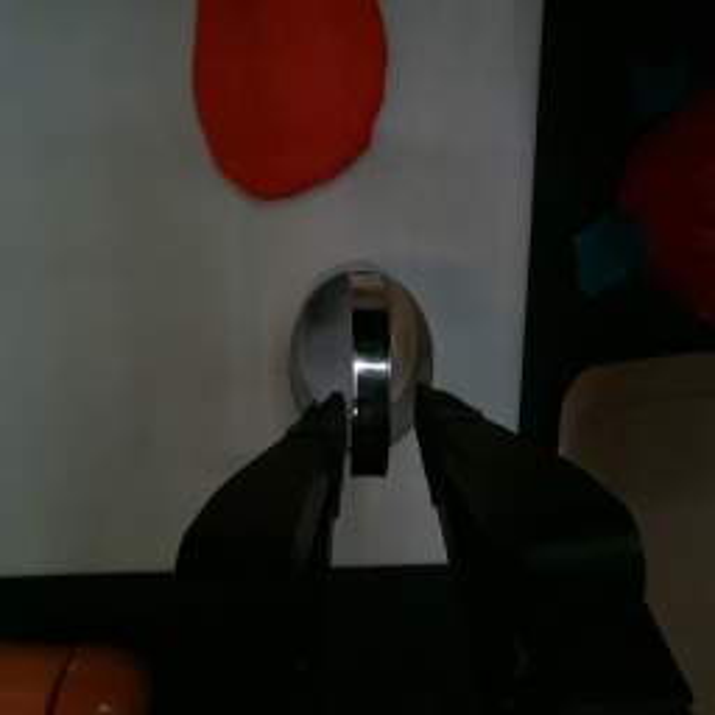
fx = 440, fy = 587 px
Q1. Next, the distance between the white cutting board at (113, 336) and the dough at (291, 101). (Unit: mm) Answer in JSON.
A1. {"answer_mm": 109}

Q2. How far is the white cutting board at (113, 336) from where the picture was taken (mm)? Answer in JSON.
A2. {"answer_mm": 191}

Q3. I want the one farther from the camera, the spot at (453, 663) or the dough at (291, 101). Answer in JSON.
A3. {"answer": "spot at (453, 663)"}

